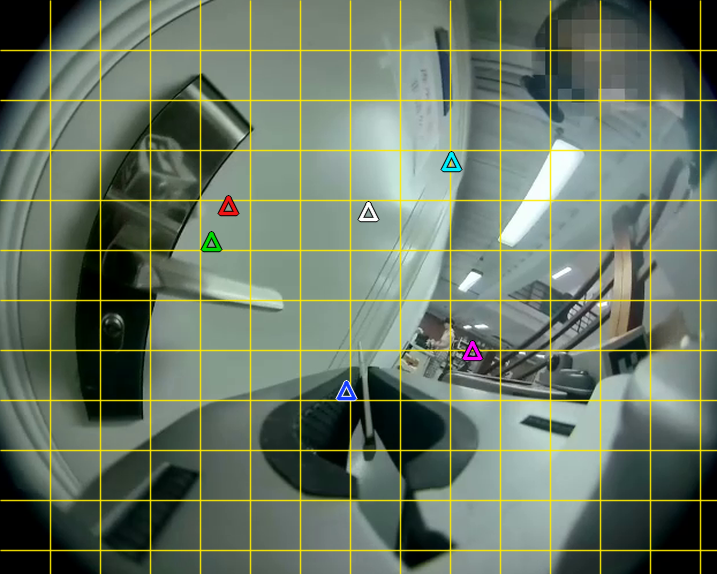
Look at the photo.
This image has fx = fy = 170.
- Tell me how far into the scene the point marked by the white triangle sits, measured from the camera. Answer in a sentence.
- The point marked by the white triangle sits about 324 millimetres away.
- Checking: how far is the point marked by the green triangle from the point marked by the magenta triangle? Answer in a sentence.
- The distance is about 5718 millimetres.
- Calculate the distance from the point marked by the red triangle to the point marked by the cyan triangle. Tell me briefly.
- Best guess: 989 millimetres.
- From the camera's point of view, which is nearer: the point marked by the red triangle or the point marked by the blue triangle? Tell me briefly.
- The point marked by the blue triangle, it seems.
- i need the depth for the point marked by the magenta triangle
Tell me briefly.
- 4327 millimetres, roughly.
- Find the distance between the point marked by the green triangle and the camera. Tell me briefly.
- Depth: 129 millimetres.
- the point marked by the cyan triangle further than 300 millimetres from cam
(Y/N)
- Y
